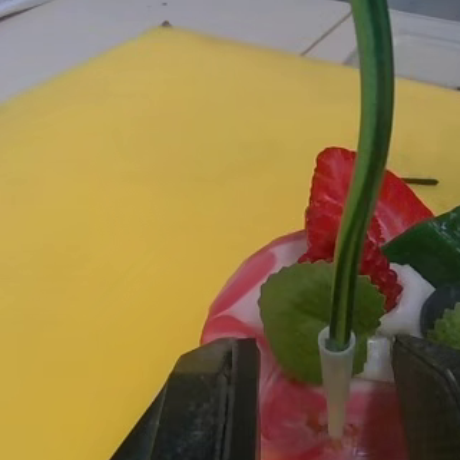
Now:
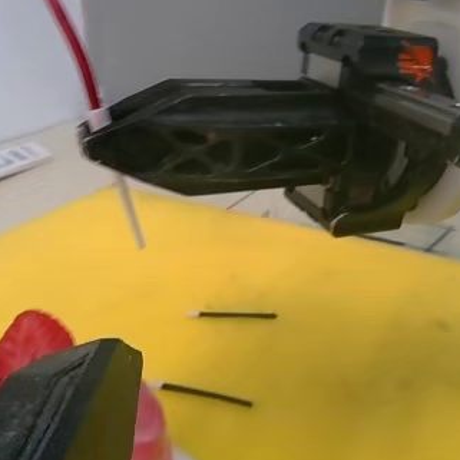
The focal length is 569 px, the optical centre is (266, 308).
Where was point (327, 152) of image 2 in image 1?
out of view
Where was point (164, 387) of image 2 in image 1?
hidden
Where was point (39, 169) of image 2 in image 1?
[49, 7]
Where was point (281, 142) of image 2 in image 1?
out of view
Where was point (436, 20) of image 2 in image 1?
out of view
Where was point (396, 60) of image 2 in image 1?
out of view
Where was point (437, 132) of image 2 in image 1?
out of view
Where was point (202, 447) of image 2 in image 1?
hidden
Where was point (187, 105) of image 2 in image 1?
out of view
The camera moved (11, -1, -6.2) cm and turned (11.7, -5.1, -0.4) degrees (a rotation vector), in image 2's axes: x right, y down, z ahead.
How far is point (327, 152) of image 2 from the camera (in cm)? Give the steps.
Match in image 1: out of view, so can't triangulate
Depth ≈ 16.0 cm
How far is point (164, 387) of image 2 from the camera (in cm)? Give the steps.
Match in image 1: hidden, so can't triangulate
Depth ≈ 29.7 cm
